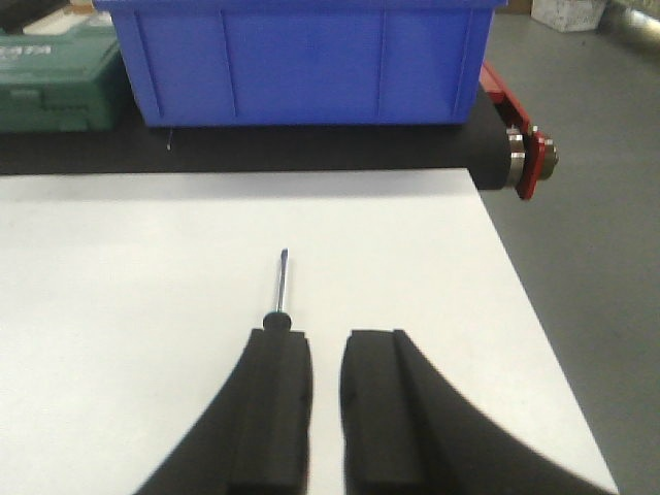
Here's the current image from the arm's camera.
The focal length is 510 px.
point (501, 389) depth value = 40.7 centimetres
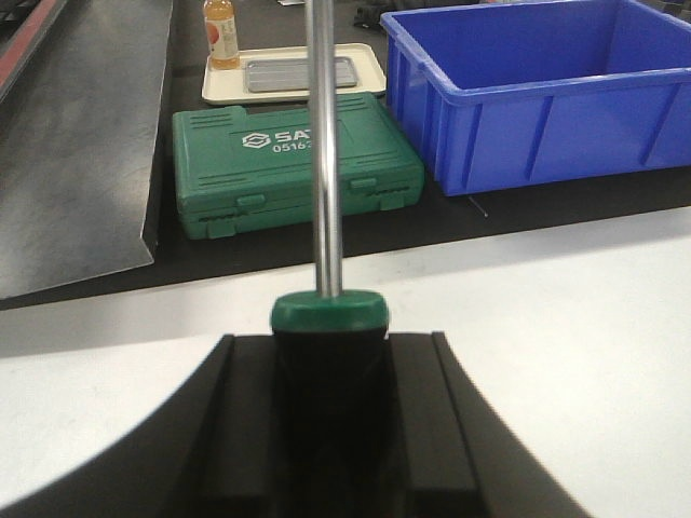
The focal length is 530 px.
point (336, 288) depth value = 11.2 centimetres
